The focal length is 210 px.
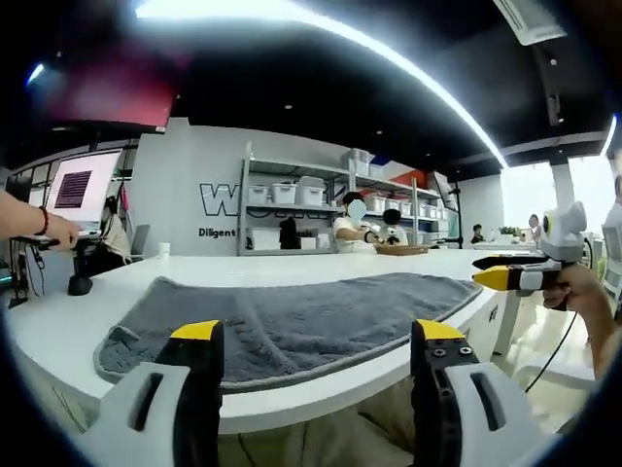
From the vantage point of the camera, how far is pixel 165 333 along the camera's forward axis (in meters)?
0.179

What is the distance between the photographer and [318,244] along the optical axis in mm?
2979

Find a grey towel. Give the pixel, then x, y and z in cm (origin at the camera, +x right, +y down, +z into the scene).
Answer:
(292, 321), at (-3.2, 12.4, 27.1)

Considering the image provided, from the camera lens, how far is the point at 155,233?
6.997 ft

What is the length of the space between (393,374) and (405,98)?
323.2 cm

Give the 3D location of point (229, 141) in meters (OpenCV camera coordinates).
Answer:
(-1.288, -1.397, 2.726)

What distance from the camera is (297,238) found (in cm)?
283.7

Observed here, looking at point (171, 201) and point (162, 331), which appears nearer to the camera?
point (162, 331)

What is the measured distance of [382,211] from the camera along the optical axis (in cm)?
325.4

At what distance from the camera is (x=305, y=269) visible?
2.542 ft

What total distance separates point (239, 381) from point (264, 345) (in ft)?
0.205

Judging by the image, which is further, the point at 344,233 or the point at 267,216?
the point at 267,216

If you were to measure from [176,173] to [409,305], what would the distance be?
300.8cm

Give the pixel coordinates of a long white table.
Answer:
(58, 321)

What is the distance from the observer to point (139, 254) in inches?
67.87

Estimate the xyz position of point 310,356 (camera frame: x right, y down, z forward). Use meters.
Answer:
(-0.004, 0.122, 0.179)

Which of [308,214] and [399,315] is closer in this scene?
[399,315]

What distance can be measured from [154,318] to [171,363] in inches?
9.24

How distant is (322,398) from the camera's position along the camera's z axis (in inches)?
4.83
